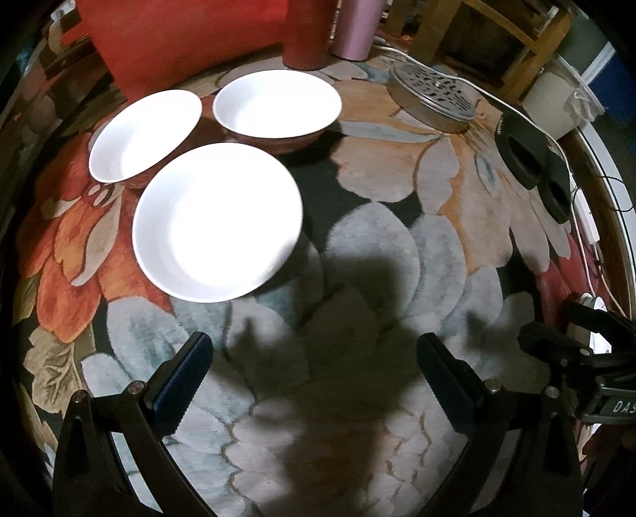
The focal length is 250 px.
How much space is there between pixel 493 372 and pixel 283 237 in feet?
0.76

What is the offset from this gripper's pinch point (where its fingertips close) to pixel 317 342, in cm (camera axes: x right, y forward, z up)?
(0.0, 3.8, -2.0)

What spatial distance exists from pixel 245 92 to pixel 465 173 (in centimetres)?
26.1

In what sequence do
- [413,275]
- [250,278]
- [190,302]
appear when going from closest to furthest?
[250,278], [190,302], [413,275]

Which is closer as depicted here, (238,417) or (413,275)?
(238,417)

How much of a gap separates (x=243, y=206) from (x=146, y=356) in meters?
0.14

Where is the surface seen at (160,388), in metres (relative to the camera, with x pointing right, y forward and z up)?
(-0.054, 0.064, -0.042)

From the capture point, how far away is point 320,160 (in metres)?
0.21

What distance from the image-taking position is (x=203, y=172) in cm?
15.2

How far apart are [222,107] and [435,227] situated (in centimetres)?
22.3

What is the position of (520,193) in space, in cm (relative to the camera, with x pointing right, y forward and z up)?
(30.3, 26.0, 10.6)

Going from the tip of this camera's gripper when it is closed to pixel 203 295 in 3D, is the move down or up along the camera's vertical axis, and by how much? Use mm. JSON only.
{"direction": "up", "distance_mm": 18}

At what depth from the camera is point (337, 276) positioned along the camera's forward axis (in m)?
0.18

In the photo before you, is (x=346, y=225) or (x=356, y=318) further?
(x=346, y=225)

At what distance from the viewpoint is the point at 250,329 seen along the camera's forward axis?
6.48 inches

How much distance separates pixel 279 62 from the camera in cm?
26.4

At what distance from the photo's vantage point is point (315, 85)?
0.19m

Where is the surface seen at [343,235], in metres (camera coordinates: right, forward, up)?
(0.021, 0.195, 0.023)

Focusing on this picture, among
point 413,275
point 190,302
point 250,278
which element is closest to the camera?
point 250,278

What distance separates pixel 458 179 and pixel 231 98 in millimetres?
255

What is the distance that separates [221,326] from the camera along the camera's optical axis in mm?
162

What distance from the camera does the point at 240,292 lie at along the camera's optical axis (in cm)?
12.4

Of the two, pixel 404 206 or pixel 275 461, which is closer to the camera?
pixel 275 461

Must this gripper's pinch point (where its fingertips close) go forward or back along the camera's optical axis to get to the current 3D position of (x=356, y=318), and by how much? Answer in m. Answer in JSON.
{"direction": "forward", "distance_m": 0.047}

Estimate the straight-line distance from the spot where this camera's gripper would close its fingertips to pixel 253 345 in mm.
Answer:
58

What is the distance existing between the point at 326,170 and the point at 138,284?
0.624ft

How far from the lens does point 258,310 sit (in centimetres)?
16.9
